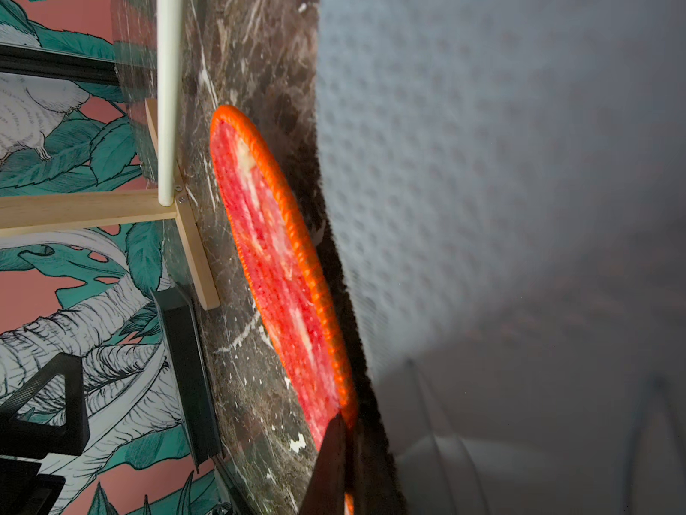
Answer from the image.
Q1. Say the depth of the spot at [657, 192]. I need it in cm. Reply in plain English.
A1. The camera is separated from the spot at [657, 192] by 4.1 cm.

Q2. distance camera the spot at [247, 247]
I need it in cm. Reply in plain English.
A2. Seen from the camera, the spot at [247, 247] lies at a depth of 13.7 cm.

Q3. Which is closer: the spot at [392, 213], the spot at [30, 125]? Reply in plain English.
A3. Between the spot at [30, 125] and the spot at [392, 213], the nearer to the camera turns out to be the spot at [392, 213].

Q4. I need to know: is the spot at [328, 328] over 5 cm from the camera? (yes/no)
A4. Yes

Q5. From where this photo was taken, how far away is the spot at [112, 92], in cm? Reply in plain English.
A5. From the viewpoint of this photo, the spot at [112, 92] is 61.4 cm away.

